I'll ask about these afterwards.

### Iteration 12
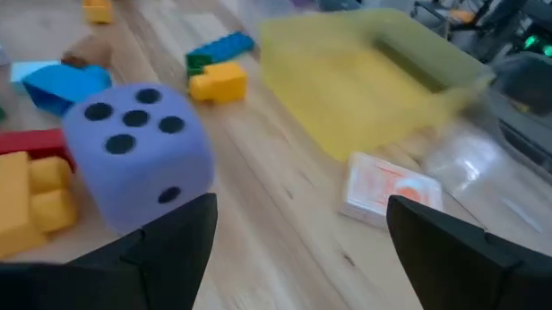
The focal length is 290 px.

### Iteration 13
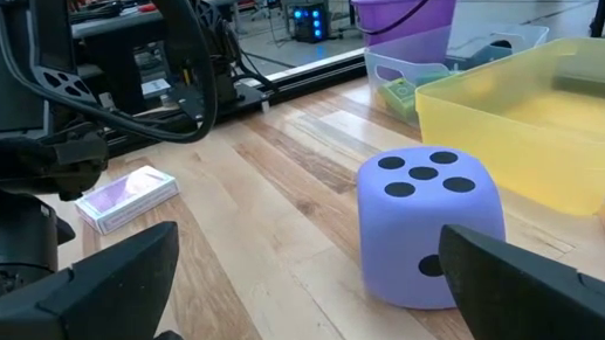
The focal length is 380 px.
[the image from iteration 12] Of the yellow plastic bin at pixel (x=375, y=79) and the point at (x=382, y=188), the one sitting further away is the yellow plastic bin at pixel (x=375, y=79).
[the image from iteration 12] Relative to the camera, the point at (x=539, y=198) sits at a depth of 32.6 cm.
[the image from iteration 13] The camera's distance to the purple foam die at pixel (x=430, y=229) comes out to 21.2 cm.
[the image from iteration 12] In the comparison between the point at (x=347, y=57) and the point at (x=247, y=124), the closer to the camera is the point at (x=247, y=124).
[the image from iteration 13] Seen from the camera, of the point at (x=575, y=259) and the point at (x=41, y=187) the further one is the point at (x=575, y=259).
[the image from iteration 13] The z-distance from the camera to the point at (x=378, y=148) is 44.6 cm.
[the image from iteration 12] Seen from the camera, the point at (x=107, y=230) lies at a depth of 21.4 cm.
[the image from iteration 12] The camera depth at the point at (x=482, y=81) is 34.7 cm.
